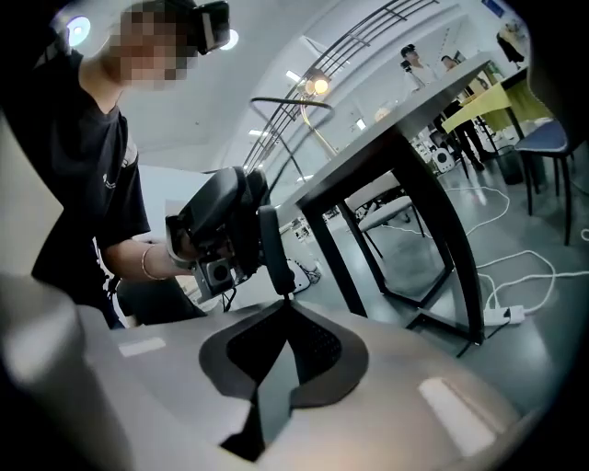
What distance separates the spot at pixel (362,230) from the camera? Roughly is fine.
92 centimeters
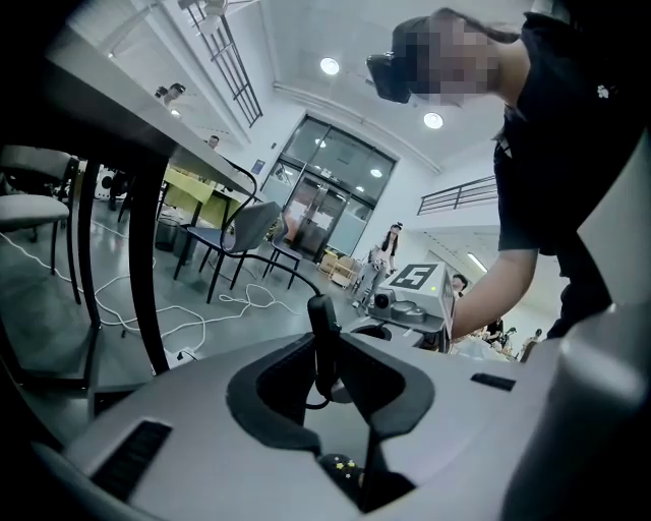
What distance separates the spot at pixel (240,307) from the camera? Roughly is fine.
107 centimeters
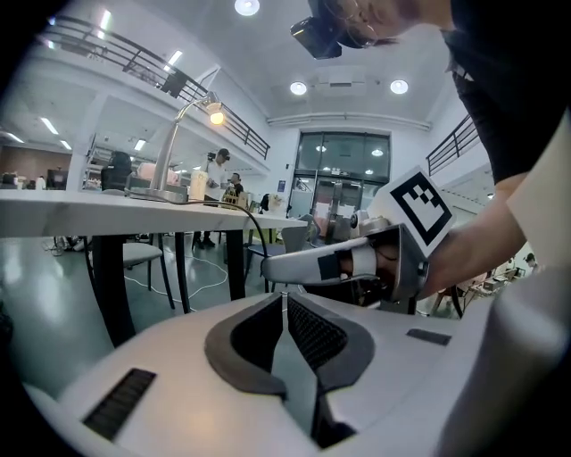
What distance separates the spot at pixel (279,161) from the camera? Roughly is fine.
504 centimeters
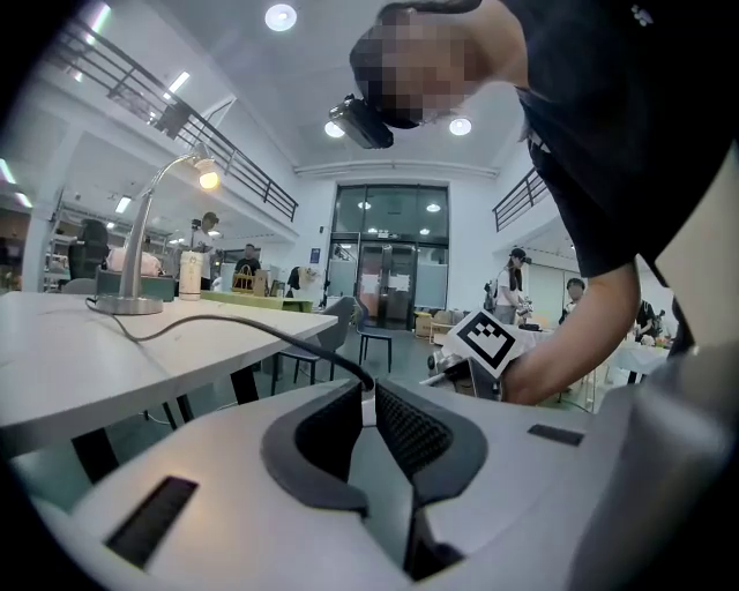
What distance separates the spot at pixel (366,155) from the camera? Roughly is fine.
434 centimeters
